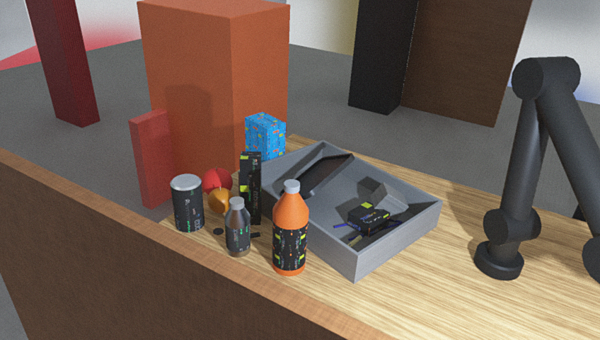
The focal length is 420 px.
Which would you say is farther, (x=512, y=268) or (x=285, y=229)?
(x=512, y=268)

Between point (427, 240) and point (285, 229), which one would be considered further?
point (427, 240)

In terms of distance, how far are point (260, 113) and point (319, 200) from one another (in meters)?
0.287

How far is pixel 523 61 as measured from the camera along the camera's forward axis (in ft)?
2.406

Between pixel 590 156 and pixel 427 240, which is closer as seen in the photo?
pixel 590 156

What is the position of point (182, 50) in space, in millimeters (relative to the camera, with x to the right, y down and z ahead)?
(-590, -597, 2115)

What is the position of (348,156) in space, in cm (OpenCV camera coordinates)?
(11.8, -3.2, 102.6)

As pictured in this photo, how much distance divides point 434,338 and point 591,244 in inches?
11.56

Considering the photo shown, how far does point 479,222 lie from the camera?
1.047 meters

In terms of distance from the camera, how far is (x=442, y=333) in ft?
2.471

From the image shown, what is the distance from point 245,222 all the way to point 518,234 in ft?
1.764

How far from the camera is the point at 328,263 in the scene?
888 mm

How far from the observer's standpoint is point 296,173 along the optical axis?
3.944 ft

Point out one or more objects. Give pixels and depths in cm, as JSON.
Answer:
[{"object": "bottle", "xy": [237, 229], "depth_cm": 85.9}, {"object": "box", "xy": [251, 184], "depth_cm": 93.7}, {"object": "block", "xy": [389, 200], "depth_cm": 98.3}, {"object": "tray", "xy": [321, 173], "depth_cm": 104.7}]

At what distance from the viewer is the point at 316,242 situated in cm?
89.8

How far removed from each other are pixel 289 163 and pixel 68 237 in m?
0.718

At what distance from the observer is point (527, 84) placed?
73.1 centimetres

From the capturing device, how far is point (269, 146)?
110.3 centimetres
